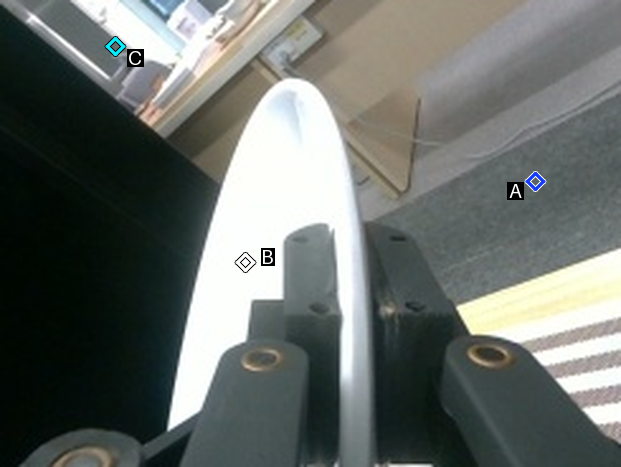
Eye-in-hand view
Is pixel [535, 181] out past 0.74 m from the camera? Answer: Yes.
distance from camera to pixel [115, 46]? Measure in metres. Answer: Approx. 5.01 m.
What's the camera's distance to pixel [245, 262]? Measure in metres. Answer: Approx. 0.20 m.
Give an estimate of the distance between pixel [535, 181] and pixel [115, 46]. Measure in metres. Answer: Approx. 4.58 m.
